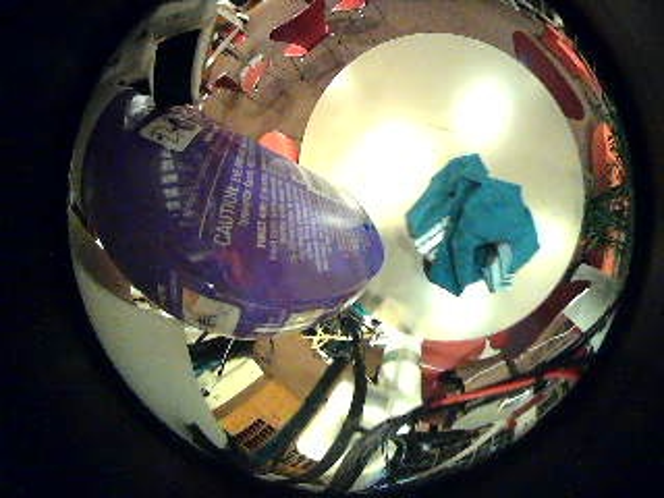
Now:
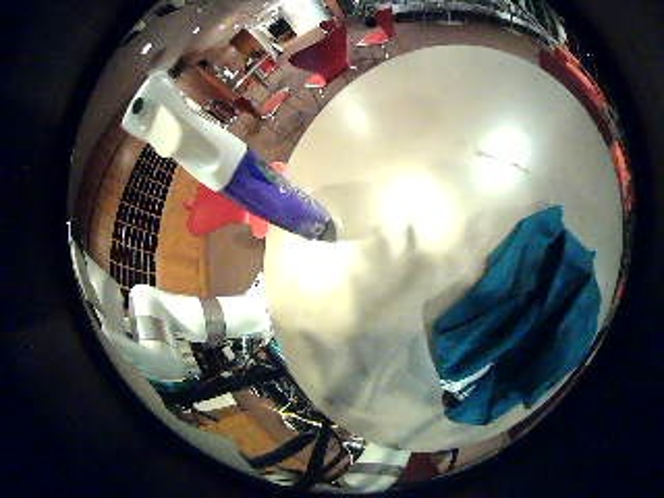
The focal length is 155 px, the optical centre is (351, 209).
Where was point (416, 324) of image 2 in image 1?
[397, 215]
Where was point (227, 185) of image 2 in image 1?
moved
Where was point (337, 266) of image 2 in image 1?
[352, 192]
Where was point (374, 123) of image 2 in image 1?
[364, 104]
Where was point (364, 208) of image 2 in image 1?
[363, 158]
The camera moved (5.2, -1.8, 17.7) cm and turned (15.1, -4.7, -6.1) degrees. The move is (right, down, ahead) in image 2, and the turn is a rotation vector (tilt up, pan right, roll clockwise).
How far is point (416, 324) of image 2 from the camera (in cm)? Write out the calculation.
Match in image 1: (397, 215)
Lens distortion: too large to triangulate
Depth ≈ 14.5 cm
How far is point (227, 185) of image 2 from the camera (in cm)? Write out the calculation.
Match in image 1: it moved, so can't triangulate
Depth ≈ 10.5 cm
